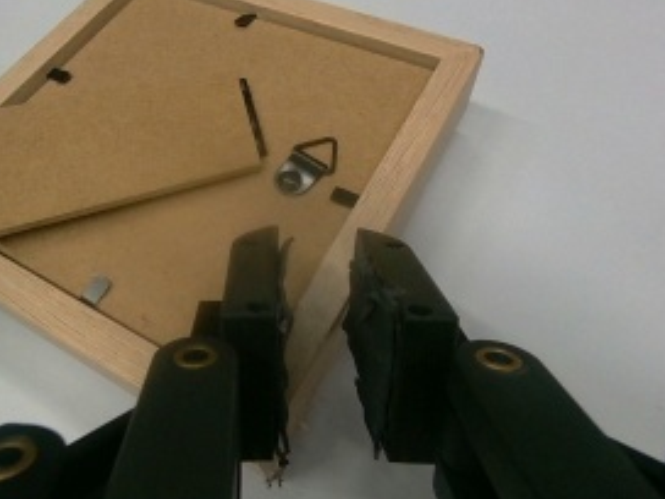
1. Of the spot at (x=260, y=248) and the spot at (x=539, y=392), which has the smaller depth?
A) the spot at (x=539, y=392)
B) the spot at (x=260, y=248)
A)
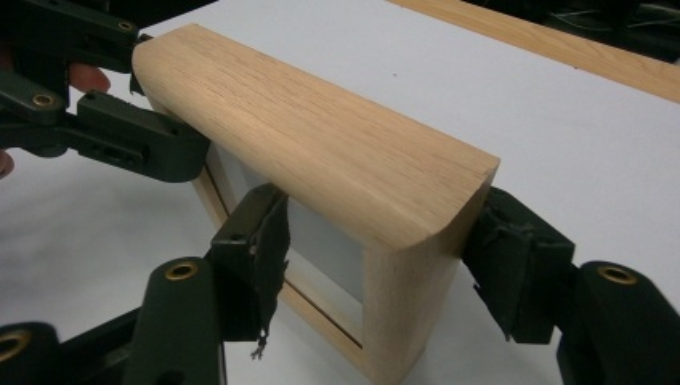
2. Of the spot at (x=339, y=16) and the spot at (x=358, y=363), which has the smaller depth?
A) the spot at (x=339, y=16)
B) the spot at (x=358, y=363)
B)
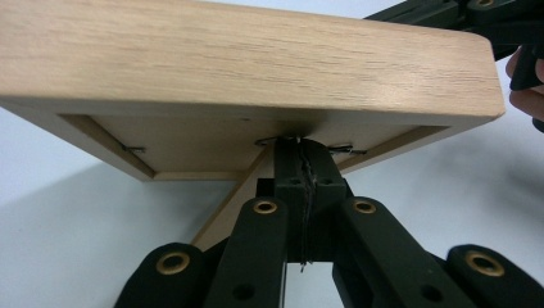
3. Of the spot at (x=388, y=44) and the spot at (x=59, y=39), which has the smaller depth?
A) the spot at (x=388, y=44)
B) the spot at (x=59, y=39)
B)
